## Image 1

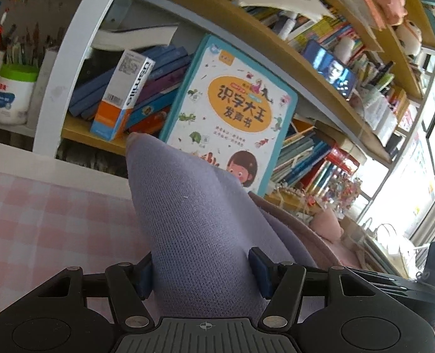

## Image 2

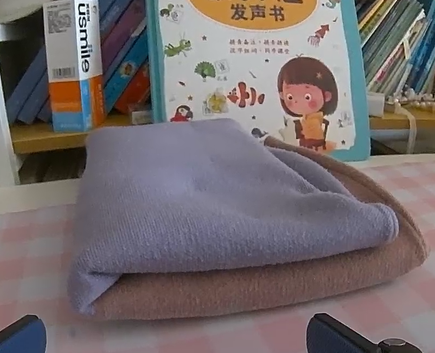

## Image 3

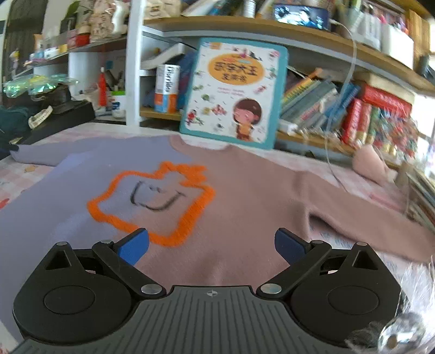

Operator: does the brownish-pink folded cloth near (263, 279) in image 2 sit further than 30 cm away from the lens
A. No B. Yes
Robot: A
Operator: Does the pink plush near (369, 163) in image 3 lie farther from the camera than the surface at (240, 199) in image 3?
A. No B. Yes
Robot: B
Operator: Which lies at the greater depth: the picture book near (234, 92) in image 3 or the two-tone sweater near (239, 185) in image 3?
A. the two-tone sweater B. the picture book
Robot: B
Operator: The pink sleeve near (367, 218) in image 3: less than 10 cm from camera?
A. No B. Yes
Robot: A
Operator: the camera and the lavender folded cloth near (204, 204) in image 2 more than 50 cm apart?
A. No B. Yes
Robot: A
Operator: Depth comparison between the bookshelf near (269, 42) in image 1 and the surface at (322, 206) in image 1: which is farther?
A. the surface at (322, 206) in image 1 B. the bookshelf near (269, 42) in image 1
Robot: A
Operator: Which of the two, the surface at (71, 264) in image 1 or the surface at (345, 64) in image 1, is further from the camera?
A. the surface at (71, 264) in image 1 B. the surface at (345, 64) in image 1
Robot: B
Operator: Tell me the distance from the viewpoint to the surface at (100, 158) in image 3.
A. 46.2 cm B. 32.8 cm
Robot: B
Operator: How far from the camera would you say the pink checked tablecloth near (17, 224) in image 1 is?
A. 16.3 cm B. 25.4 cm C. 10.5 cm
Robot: A
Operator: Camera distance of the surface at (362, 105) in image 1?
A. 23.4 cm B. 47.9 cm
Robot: B
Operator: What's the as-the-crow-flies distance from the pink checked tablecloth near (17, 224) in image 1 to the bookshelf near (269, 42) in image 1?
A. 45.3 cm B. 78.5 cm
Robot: A
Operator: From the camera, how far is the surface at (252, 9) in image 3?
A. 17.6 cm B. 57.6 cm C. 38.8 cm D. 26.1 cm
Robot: C
